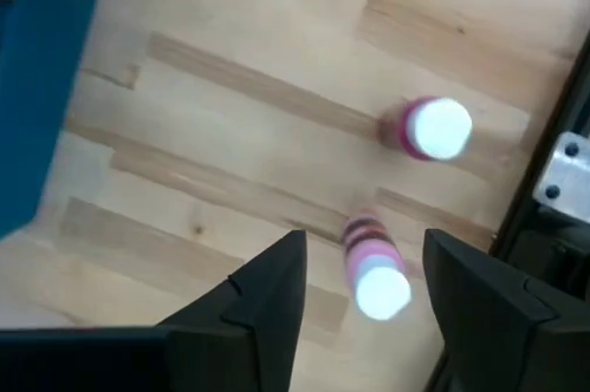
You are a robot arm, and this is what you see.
> Estimate the sideways and vertical offset of the pink bottle at (377, 280) from the gripper's line of sight. Answer in centimeters.
right 1 cm, then down 5 cm
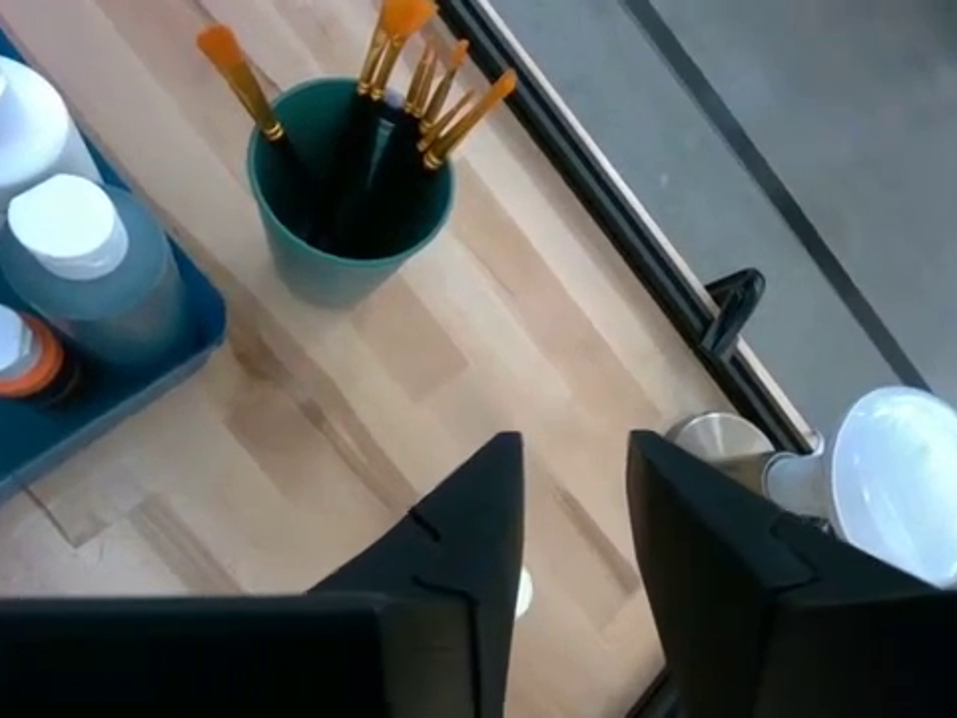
> Estimate the sideways and vertical offset of the cap at (62, 218) from the gripper's line of sight. Answer in centimeters.
left 15 cm, then up 3 cm
